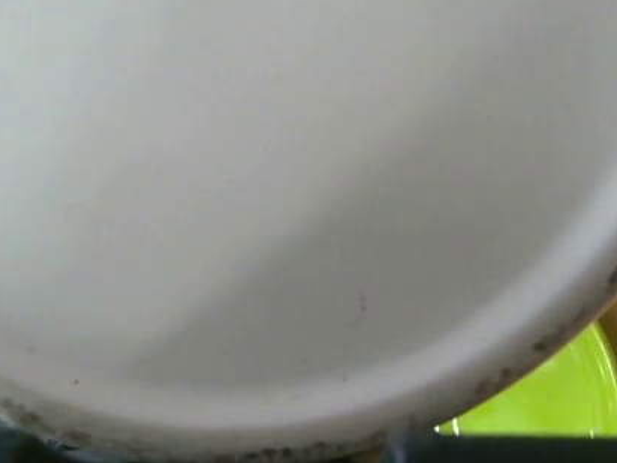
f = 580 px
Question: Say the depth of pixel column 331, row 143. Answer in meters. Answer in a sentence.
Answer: Pixel column 331, row 143 has a depth from the camera of 0.063 m.

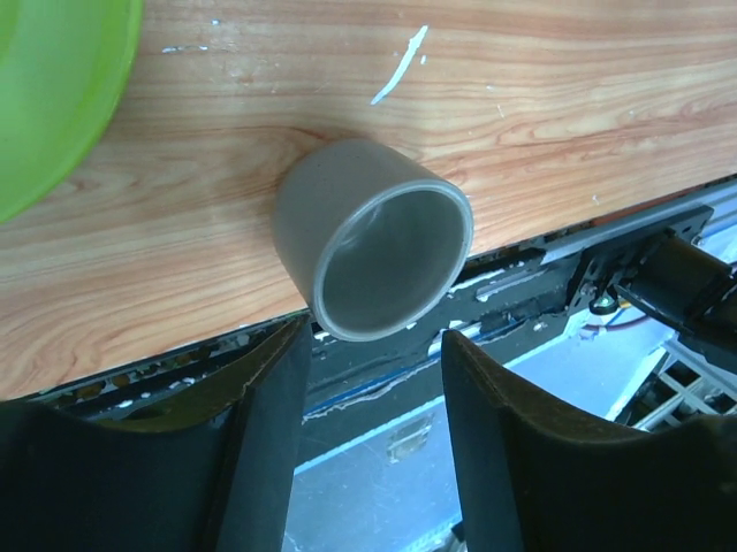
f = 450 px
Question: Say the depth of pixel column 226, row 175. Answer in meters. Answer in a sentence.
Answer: Pixel column 226, row 175 has a depth from the camera of 0.159 m.

